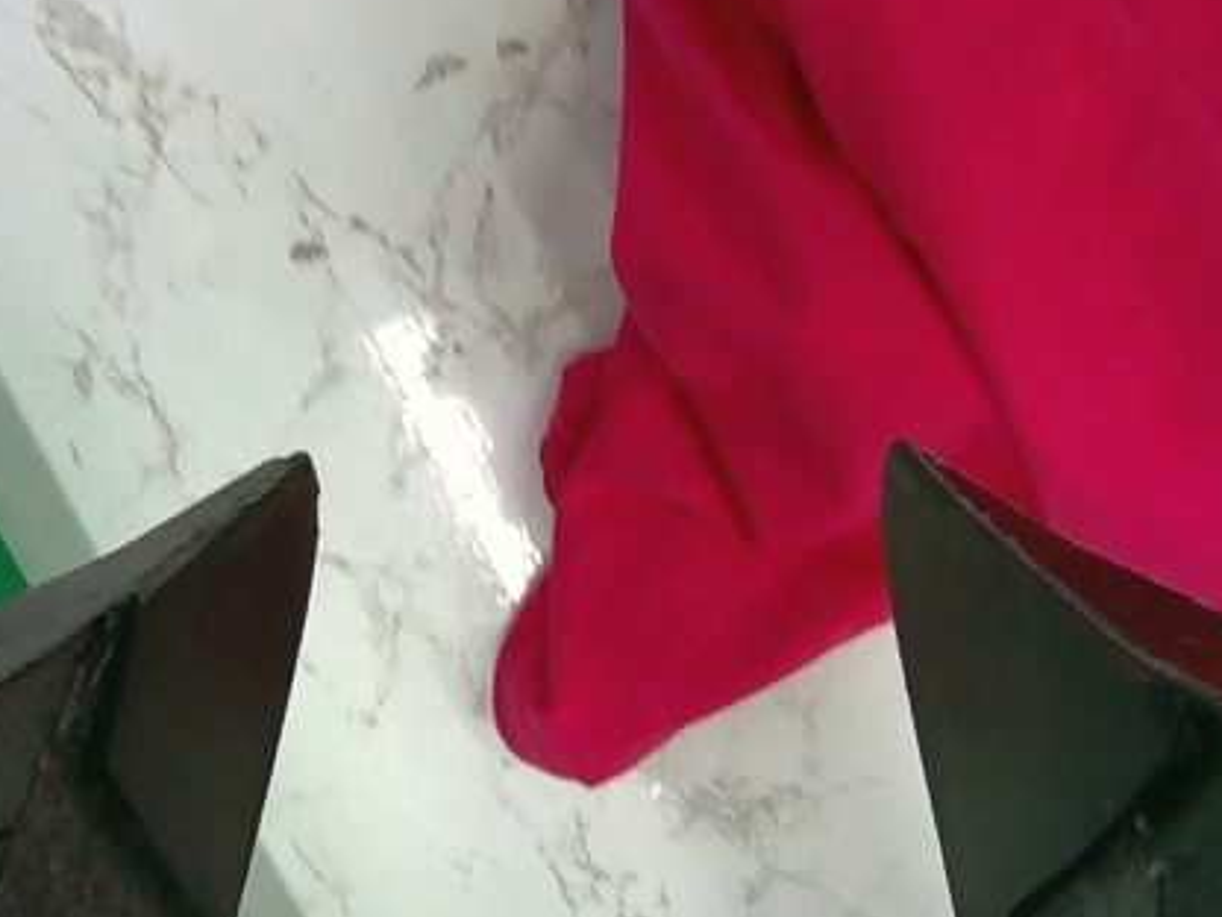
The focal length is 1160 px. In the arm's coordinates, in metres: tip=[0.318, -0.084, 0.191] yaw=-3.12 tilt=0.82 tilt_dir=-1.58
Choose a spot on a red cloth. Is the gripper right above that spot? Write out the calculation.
Red cloth: pixel (1070, 139)
Where the gripper would land: (586, 361)
Error right in the image ≈ 0.103 m
Error up in the image ≈ 0.054 m
Image right, in the arm's axes = (cos(yaw), sin(yaw)) = (cos(-3.12), sin(-3.12)) = (-1.000, -0.022)
Image up, in the arm's axes = (-sin(yaw), cos(yaw)) = (0.022, -1.000)
Move = error right * image right + error up * image up = 0.103 * (-1.000, -0.022) + 0.054 * (0.022, -1.000) = (-0.102, -0.056) m
Goal = tip + move = (0.318, -0.084) + (-0.102, -0.056) = (0.216, -0.140) m
Length of the move = sqrt((-0.102)^2 + (-0.056)^2) = 0.116 m
Lined up (within 0.02 m)? 0.116 >= 0.02, so no
